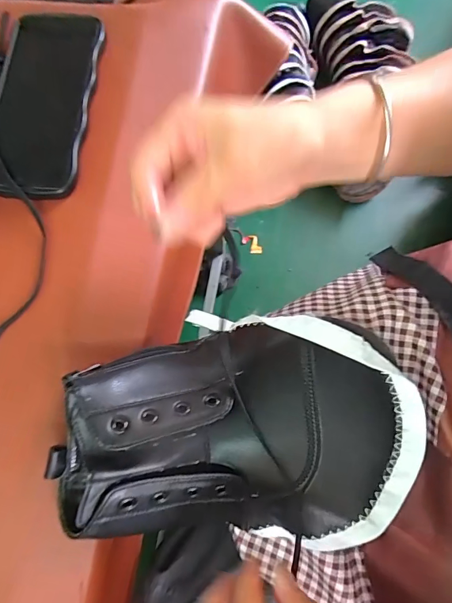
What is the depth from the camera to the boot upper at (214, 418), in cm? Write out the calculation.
Opposite edges: (66, 418), (426, 440)
Actual size across the line of sight ≈ 24.5 cm
Size in pixels = √((426 - 66)² + (440 - 418)²) = 361 px
Focal length ≈ 390 px
Depth = focal length · actual size / size in pixels = 390 · 24.5 / 361 = 26.5 cm
